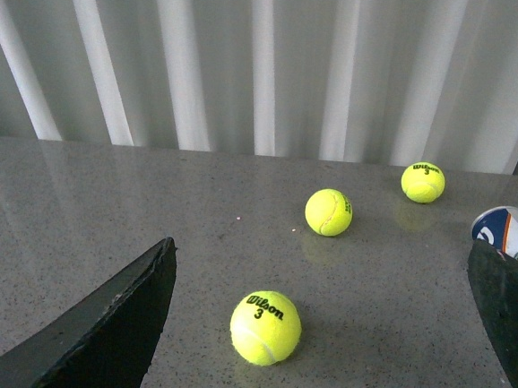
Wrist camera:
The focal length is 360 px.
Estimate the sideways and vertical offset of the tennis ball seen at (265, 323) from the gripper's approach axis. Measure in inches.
Left 1.1in / down 8.3in

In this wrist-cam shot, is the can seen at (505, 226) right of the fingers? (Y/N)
Y

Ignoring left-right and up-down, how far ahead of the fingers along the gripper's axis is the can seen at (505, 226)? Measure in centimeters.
25.0cm

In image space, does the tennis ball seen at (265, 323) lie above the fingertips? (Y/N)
N

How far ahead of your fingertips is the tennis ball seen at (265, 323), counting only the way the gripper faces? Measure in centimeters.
14.0cm

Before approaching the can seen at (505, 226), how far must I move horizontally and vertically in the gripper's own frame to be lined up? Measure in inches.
Right 9.6in / down 7.2in

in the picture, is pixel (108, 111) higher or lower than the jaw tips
Higher

